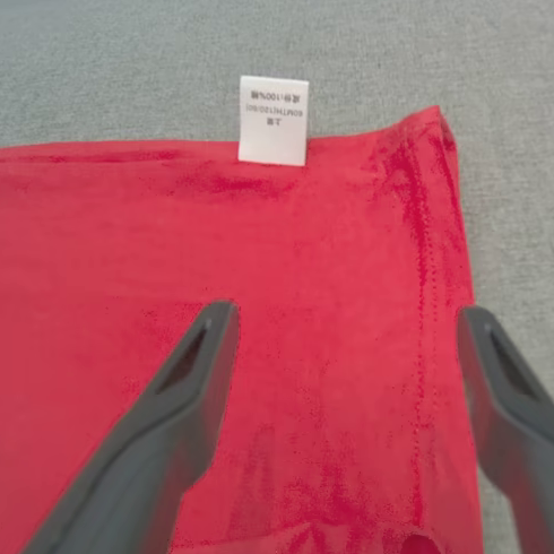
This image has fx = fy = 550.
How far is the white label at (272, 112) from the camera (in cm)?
19.6
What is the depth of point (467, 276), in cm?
17.9
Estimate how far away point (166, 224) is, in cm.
20.5
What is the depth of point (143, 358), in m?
0.175
